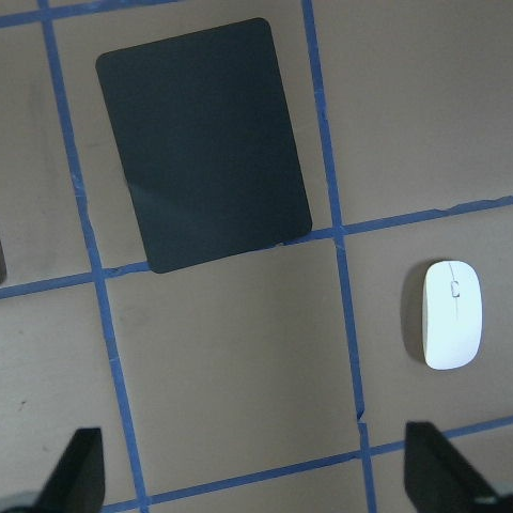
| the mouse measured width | 6.1 centimeters |
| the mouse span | 11.1 centimeters |
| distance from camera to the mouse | 49.3 centimeters |
